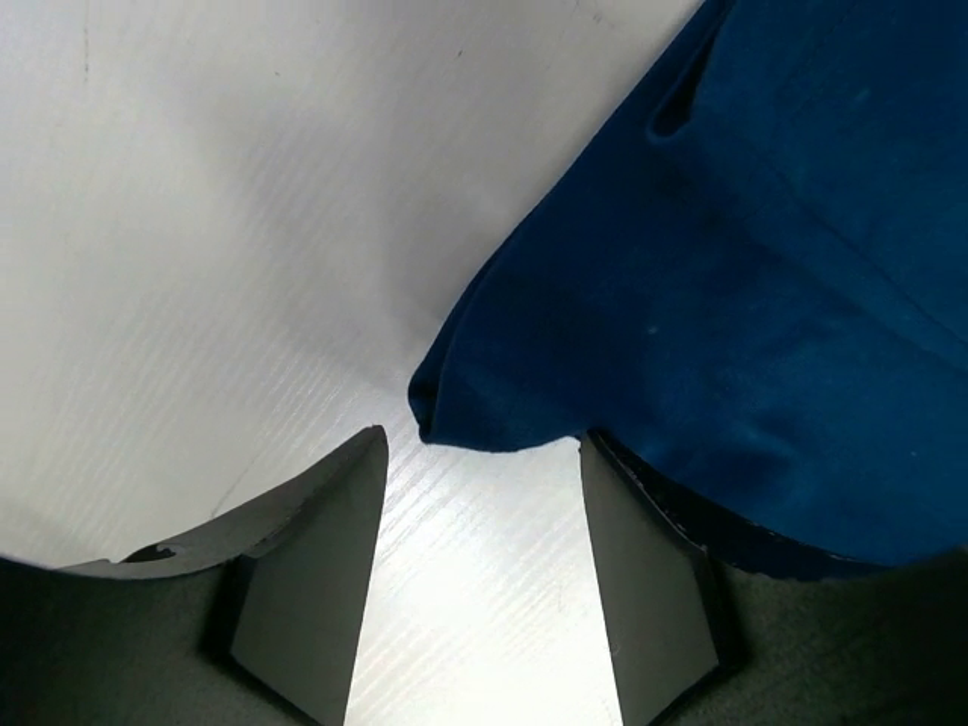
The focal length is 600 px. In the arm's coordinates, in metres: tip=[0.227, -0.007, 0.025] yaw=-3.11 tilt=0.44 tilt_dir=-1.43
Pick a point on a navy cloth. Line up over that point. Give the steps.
Navy cloth: pixel (734, 291)
Where the gripper would land: (483, 412)
Offset right in the picture ≈ 0.061 m
Offset up in the picture ≈ 0.036 m
Picture right, in the arm's axes = (cos(yaw), sin(yaw)) = (cos(-3.11), sin(-3.11)) = (-1.000, -0.032)
Picture up, in the arm's axes = (-sin(yaw), cos(yaw)) = (0.032, -1.000)
Move = offset right × picture right + offset up × picture up = 0.061 × (-1.000, -0.032) + 0.036 × (0.032, -1.000) = (-0.060, -0.038) m
Target = tip + move = (0.227, -0.007) + (-0.060, -0.038) = (0.167, -0.045) m
Length of the move = √((-0.060)² + (-0.038)²) = 0.071 m
Lined up before moving (within 0.02 m)? 0.071 ≥ 0.02, so no
